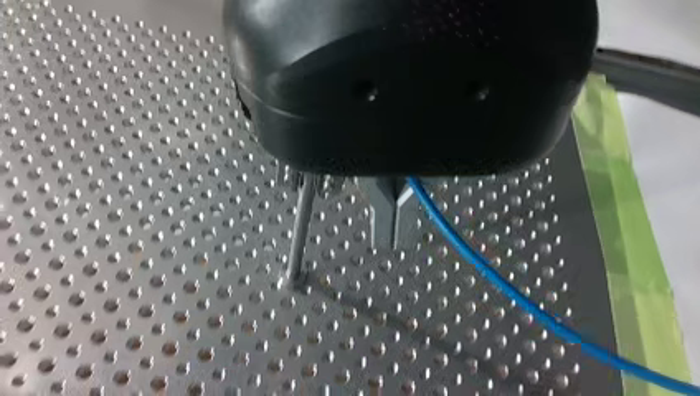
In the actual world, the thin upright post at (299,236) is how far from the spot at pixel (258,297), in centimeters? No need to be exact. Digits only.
6
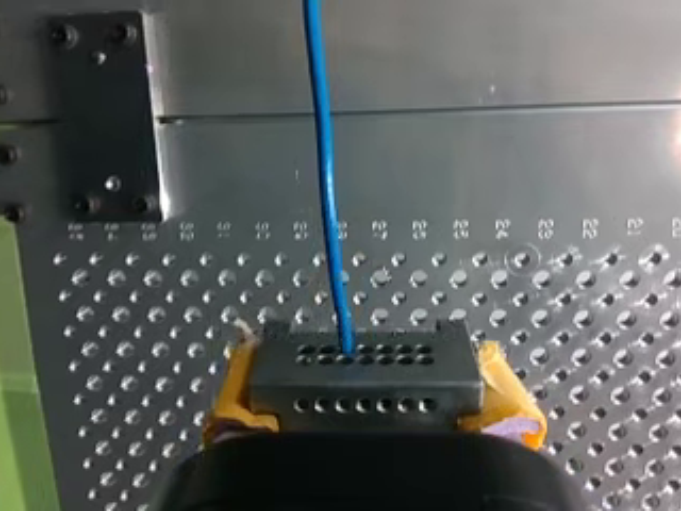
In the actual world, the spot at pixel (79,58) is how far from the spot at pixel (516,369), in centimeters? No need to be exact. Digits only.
26
